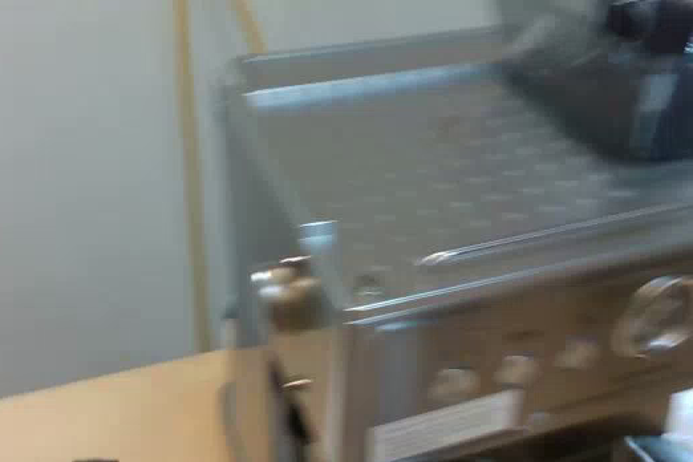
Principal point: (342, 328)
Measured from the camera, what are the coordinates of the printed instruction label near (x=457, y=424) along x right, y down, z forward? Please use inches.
(2.0, 1.7, 14.1)

